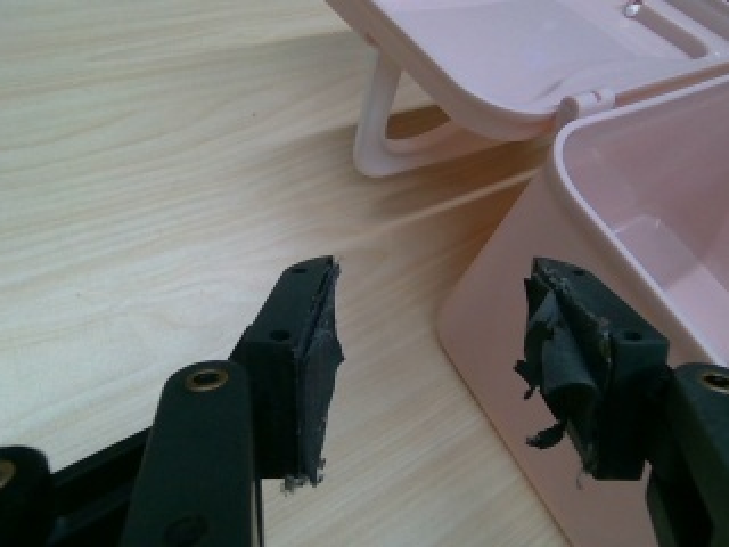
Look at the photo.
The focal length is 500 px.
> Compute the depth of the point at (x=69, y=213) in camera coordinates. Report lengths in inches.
Roughly 9.7in from the viewpoint.
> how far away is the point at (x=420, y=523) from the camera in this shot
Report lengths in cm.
Approximately 20.7cm.
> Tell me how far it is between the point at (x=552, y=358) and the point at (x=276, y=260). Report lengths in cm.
I get 19.0cm.
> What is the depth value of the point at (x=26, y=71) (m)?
The point at (x=26, y=71) sits about 0.283m away.
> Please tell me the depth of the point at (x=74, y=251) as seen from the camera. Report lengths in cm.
The camera is 23.6cm from the point at (x=74, y=251).
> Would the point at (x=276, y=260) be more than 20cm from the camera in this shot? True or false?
true
